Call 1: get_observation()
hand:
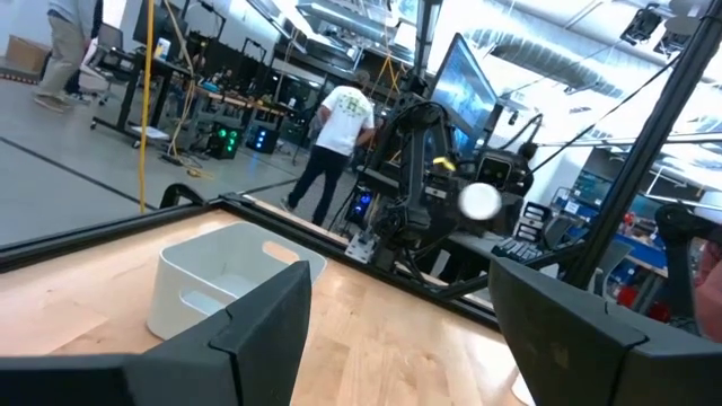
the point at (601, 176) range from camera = 4.4 meters.
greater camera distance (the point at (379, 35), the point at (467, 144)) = The point at (379, 35).
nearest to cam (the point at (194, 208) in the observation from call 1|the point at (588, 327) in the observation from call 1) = The point at (588, 327) in the observation from call 1.
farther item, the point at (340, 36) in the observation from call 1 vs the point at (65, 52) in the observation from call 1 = The point at (340, 36) in the observation from call 1.
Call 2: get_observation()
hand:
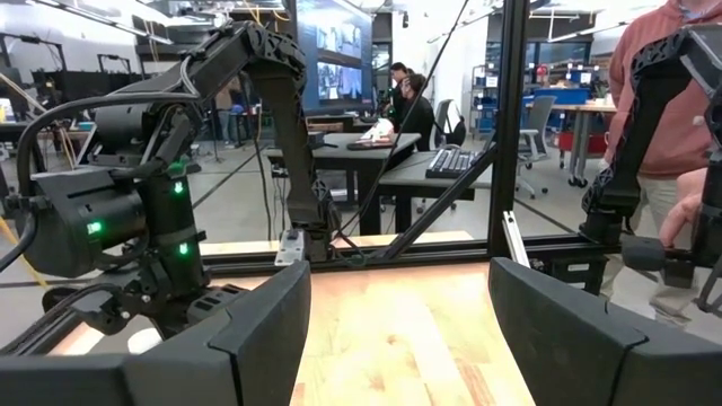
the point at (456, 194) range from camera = 0.7 meters.
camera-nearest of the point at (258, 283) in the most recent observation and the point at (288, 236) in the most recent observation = The point at (258, 283) in the most recent observation.
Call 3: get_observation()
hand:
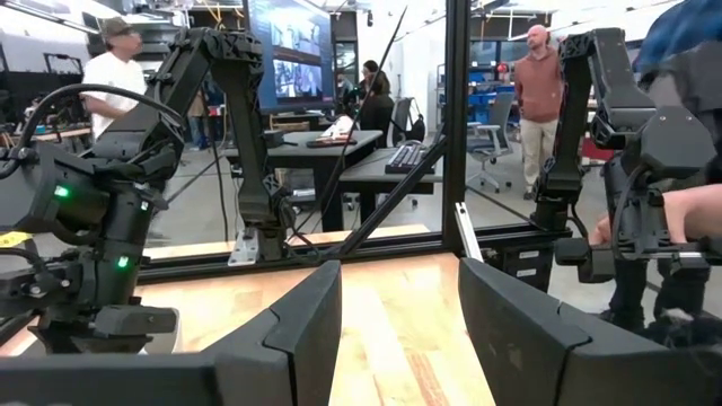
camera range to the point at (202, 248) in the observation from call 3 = 0.8 meters.
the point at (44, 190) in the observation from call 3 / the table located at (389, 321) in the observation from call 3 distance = 0.4 meters.
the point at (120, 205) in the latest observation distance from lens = 0.3 meters.
